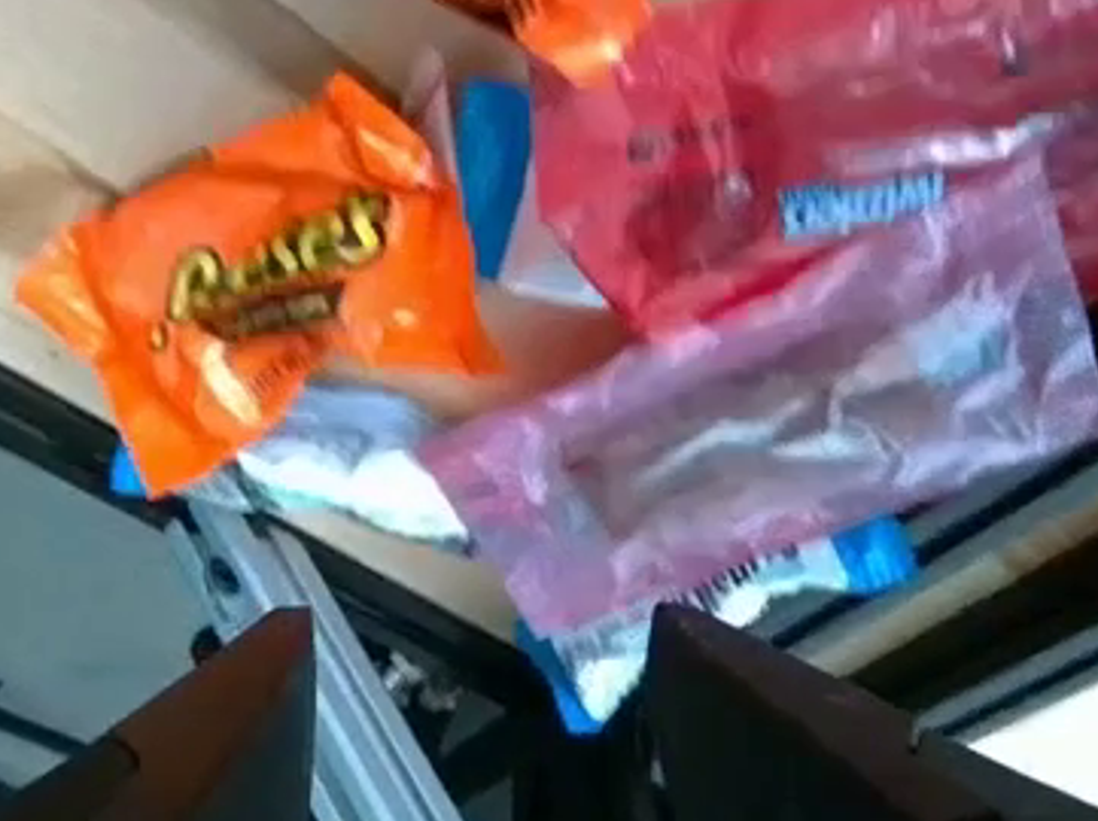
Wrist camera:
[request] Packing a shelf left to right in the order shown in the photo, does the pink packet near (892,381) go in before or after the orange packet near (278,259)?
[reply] After.
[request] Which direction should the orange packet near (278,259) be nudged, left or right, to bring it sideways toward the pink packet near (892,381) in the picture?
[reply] Right.
